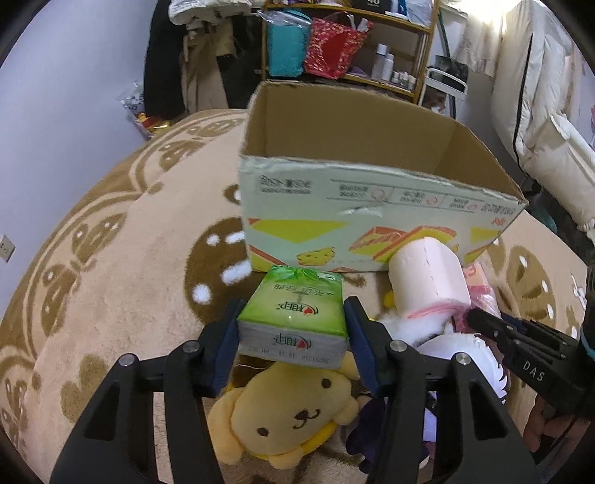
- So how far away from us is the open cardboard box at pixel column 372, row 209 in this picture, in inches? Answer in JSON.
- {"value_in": 4.9}
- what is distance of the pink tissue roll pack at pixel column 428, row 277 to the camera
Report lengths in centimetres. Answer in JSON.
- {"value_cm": 13.5}
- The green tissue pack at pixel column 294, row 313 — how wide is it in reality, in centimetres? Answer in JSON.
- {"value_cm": 4.9}
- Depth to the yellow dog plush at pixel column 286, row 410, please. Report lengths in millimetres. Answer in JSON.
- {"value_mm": 104}
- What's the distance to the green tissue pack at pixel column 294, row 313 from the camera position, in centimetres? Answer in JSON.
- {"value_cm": 10.2}
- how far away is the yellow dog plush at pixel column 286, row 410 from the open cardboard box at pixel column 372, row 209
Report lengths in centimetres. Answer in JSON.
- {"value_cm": 12.5}
